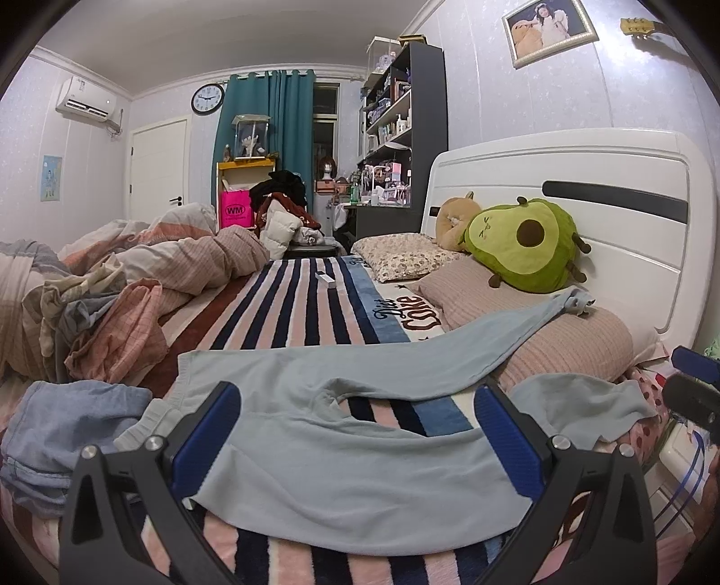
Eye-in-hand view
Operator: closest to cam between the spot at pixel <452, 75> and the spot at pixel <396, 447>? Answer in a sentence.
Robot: The closer one is the spot at pixel <396, 447>.
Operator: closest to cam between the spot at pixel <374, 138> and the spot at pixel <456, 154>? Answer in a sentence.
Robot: The closer one is the spot at pixel <456, 154>.
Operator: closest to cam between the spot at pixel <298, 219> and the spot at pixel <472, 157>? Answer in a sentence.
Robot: The closer one is the spot at pixel <472, 157>.
